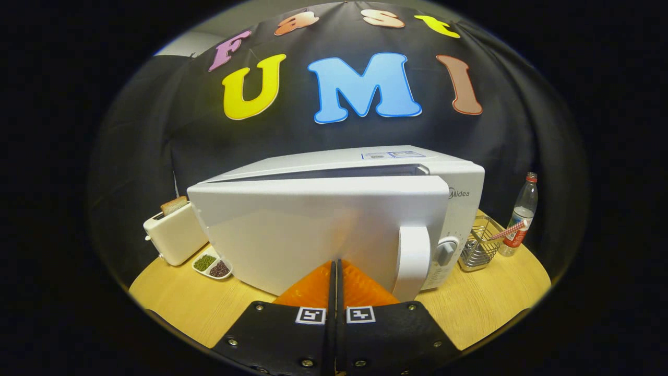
<question>Which one is more in the foreground, the surface at x=268, y=282 or the surface at x=371, y=233?</question>
<answer>surface at x=371, y=233</answer>
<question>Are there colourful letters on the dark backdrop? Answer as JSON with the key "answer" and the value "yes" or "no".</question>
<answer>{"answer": "yes"}</answer>
<question>Tell me the distance from the viewpoint to the grey dial at x=445, y=252. Report lengths in mm. No need to be exact. Just the number.</question>
<answer>163</answer>
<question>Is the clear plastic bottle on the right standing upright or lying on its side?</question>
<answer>standing upright</answer>
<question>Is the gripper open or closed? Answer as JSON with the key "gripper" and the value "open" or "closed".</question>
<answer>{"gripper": "closed"}</answer>
